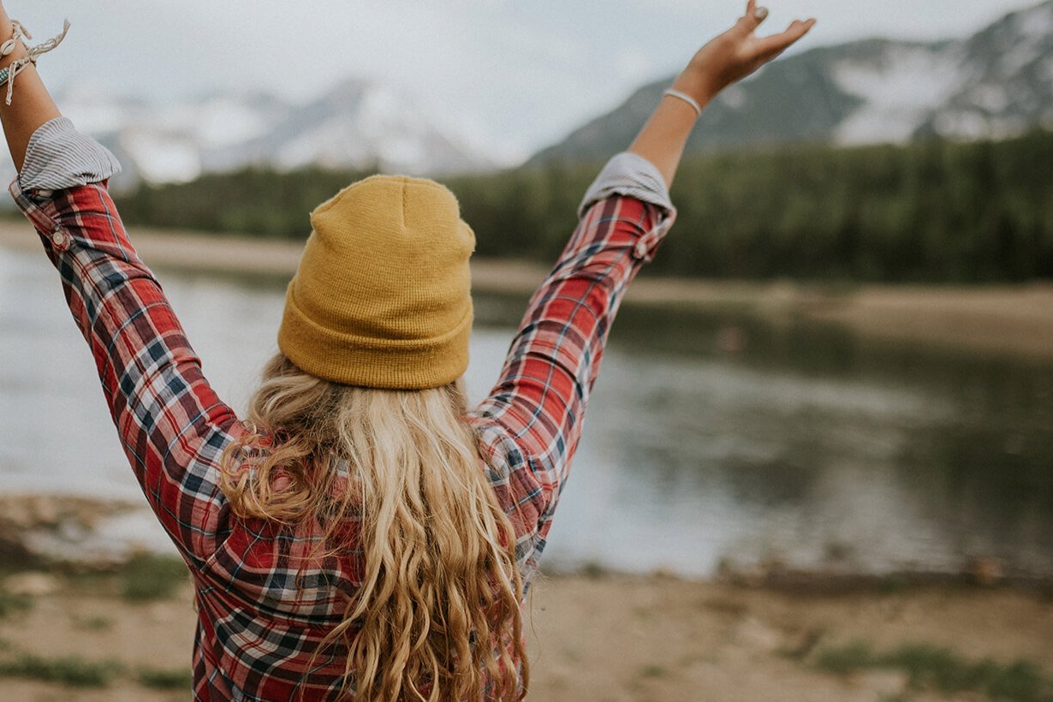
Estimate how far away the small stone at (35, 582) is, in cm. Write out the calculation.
Endpoints: (2, 582), (61, 586)
Real size ≈ 36.8 cm
Size in pixels = √((61 - 2)² + (586 - 582)²) = 59 px
Focal length ≈ 970 px
Depth = focal length · real size / size in pixels = 970 · 36.8 / 59 = 605.0 cm
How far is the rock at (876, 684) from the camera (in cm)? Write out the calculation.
Endpoints: (852, 681), (908, 681)
Real size ≈ 32.7 cm
Size in pixels = 908 - 852 = 56 px
Depth = focal length · real size / size in pixels = 970 · 32.7 / 56 = 566.4 cm
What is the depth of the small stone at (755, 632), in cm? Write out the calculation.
Endpoints: (736, 624), (779, 647)
Real size ≈ 33.7 cm
Size in pixels = √((779 - 736)² + (647 - 624)²) = 49 px
Depth = focal length · real size / size in pixels = 970 · 33.7 / 49 = 667.1 cm
